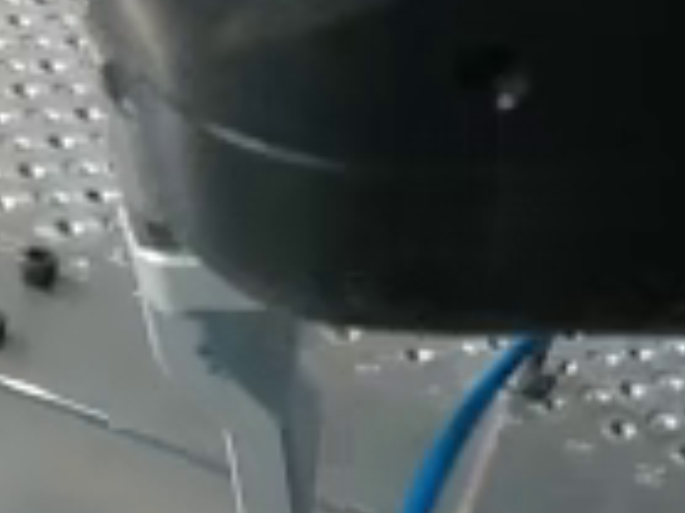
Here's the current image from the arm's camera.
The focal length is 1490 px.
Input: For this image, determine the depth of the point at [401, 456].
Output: Around 370 millimetres.
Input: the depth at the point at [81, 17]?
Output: Around 522 millimetres.
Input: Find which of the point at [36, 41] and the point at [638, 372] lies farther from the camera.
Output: The point at [36, 41].
